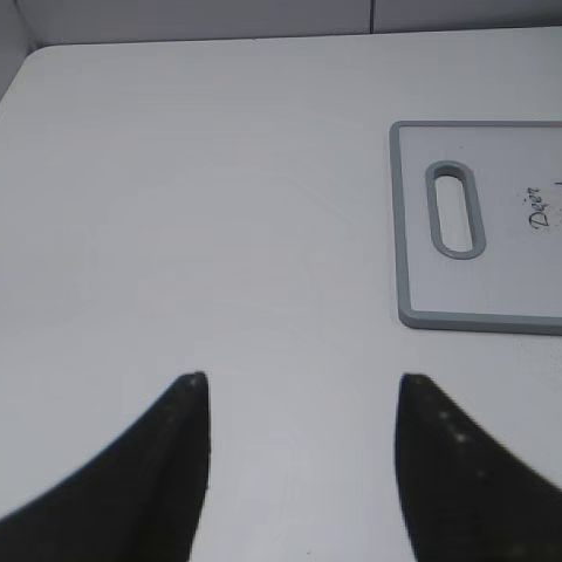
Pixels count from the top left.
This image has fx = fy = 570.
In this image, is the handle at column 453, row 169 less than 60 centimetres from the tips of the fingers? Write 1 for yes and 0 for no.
1
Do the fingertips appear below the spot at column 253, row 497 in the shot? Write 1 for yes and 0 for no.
0
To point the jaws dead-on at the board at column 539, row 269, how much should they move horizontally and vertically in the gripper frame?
right 17.5 centimetres; down 7.8 centimetres
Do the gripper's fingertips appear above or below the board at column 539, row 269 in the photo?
below
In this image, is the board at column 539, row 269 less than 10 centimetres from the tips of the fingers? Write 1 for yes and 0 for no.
0
